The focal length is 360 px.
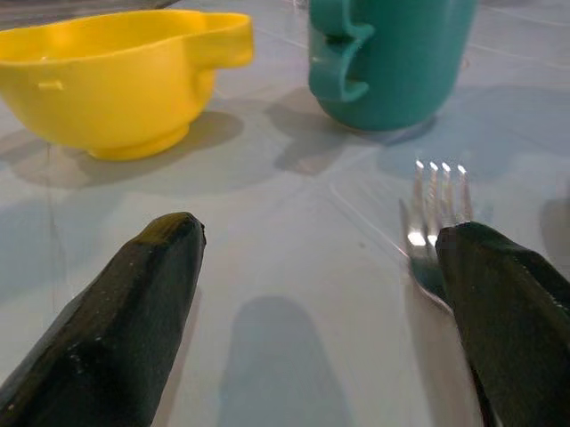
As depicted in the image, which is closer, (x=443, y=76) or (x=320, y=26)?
(x=320, y=26)

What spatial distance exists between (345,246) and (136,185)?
0.108 meters

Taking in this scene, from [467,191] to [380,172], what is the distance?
3.9 centimetres

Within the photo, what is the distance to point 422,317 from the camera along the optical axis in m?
0.113

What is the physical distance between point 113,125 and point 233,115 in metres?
0.086

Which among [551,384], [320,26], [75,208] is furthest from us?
[75,208]

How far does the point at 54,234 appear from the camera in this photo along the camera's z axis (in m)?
0.156

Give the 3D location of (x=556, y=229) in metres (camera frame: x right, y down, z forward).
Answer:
(0.102, 0.008, 0.136)

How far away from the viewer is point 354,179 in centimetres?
17.2

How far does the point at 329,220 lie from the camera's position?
15.2cm

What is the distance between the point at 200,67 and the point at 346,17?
0.071 meters

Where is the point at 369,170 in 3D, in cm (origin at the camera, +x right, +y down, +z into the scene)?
(4.1, -1.9, 17.7)

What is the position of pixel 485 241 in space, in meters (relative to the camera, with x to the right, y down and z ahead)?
(0.046, 0.007, 0.083)

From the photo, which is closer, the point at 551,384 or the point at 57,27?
the point at 551,384

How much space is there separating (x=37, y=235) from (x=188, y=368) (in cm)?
10.0

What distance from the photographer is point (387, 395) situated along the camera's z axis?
96mm

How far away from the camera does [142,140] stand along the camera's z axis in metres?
0.179

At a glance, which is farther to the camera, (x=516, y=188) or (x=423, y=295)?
(x=516, y=188)

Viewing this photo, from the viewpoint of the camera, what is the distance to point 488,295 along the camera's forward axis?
7.7 centimetres

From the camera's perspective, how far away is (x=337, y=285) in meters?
0.126

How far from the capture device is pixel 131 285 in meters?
0.065

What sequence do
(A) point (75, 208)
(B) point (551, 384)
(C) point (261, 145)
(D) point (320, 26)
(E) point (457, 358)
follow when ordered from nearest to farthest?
(B) point (551, 384) → (E) point (457, 358) → (D) point (320, 26) → (A) point (75, 208) → (C) point (261, 145)

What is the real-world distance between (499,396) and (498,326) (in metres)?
0.014
